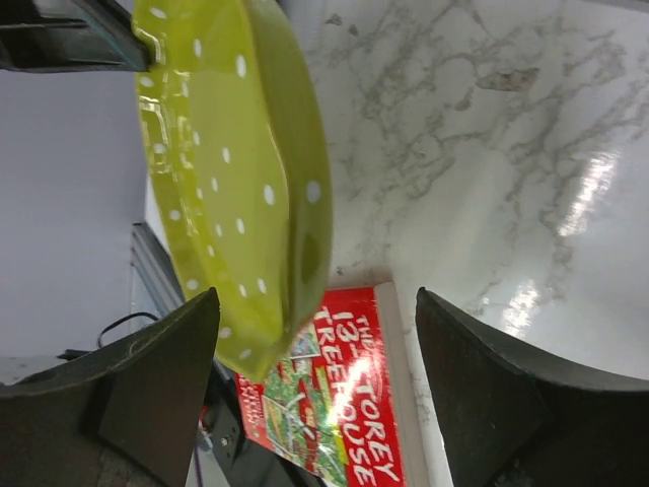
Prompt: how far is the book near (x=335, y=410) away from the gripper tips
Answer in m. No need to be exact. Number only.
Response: 0.14

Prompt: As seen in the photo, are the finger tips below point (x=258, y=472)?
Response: no

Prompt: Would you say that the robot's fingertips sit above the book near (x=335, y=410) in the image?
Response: yes

